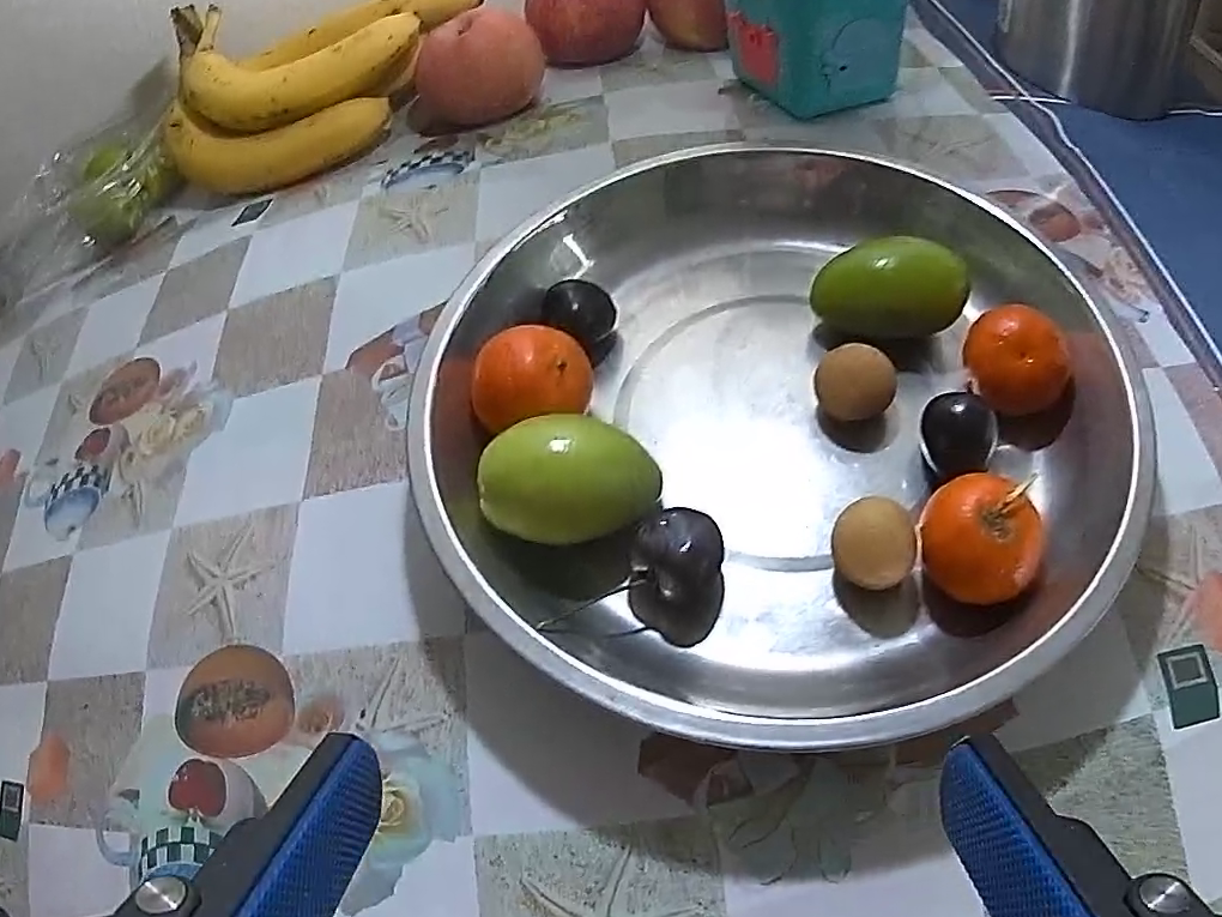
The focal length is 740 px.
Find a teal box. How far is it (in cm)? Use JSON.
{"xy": [815, 47], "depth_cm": 28.6}
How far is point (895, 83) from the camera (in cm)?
32.4
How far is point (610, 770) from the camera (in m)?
0.19
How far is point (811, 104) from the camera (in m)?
0.32
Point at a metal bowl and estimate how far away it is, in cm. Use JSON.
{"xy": [708, 247], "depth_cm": 27.8}
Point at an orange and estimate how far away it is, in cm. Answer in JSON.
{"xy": [528, 372], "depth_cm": 22.0}
